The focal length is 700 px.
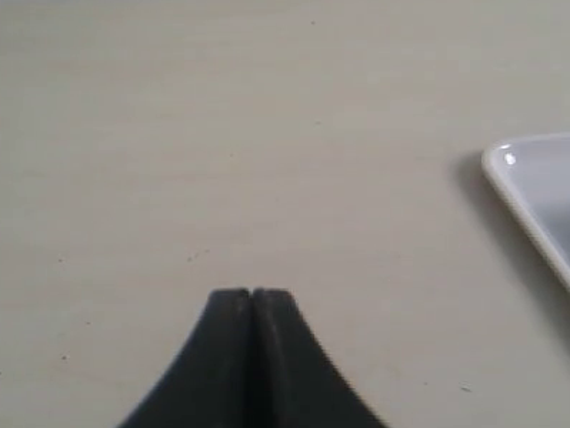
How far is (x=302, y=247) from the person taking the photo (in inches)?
15.37

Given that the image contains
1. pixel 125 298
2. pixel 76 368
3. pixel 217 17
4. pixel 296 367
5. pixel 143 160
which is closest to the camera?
pixel 296 367

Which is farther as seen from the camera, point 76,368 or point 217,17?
point 217,17

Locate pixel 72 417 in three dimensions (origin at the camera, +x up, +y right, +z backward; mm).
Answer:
(-87, -92, -308)

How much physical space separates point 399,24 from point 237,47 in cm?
14.5

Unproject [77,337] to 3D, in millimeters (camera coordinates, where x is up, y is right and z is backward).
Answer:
(-59, -100, -341)

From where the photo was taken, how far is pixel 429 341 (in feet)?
1.12

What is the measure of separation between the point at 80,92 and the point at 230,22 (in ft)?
0.53

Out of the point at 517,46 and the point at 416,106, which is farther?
the point at 517,46

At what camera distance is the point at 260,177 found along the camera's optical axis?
43.8cm

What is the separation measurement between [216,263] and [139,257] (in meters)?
0.04

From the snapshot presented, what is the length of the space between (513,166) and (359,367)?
7.36 inches

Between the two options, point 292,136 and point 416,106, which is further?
point 416,106

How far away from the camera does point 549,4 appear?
2.097 ft

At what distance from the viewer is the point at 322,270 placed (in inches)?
14.85

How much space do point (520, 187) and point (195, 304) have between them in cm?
21.0

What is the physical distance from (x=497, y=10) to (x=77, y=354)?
0.48 m

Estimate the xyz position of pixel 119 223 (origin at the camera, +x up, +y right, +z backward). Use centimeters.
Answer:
(-0.5, -9.6, -40.4)

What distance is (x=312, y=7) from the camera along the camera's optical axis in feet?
2.09

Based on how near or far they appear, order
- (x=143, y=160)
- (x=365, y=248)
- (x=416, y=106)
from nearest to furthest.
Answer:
(x=365, y=248) → (x=143, y=160) → (x=416, y=106)

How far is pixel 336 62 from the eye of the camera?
55.5 cm

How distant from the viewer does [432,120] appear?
490 mm

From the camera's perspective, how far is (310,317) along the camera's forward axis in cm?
35.2
